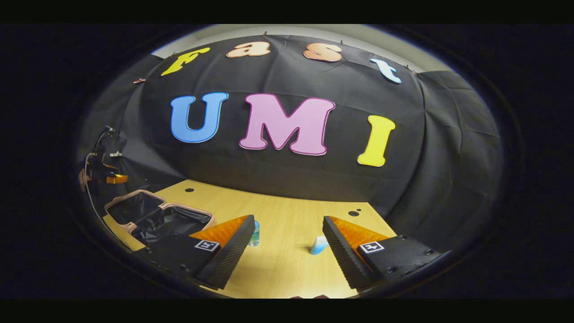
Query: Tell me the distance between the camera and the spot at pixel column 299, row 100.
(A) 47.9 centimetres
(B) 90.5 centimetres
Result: A
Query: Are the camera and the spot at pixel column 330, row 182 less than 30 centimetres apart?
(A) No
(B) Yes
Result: A
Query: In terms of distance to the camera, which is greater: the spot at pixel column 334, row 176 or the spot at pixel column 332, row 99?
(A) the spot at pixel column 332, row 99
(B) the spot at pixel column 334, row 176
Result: B
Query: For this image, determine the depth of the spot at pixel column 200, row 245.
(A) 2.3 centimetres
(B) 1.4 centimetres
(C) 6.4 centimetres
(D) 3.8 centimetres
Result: C
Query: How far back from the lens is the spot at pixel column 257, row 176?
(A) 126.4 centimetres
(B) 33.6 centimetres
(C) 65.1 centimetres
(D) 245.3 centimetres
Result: C
